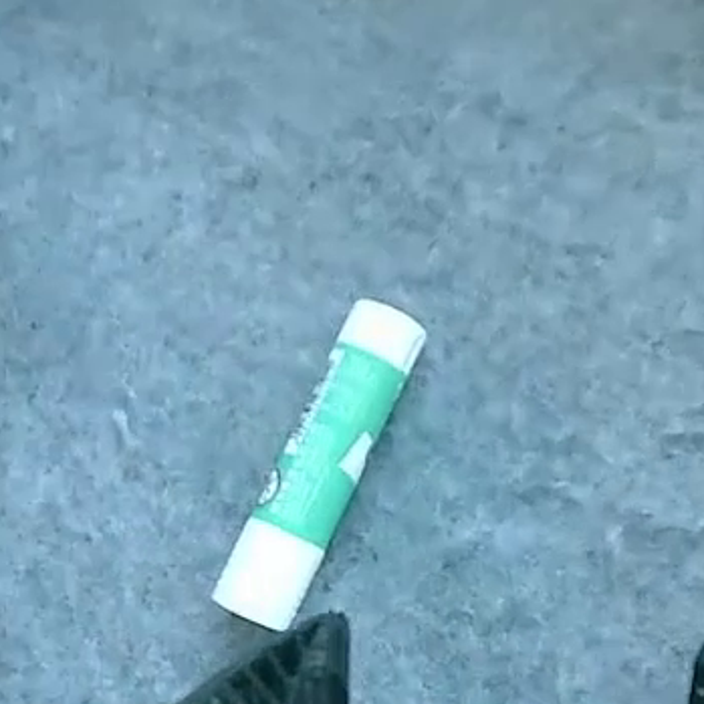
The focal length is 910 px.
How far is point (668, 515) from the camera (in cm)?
20.5
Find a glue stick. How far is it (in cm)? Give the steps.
Position in the image: (317, 460)
Edges: (246, 620), (393, 310)
Apparent size = √((393 − 246)² + (620 − 310)²) = 343 px
Real size ≈ 8.1 cm
Distance = focal length × real size / apparent size = 910 × 8.1 / 343 = 21.5 cm
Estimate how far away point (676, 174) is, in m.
0.228
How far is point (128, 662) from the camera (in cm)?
23.3
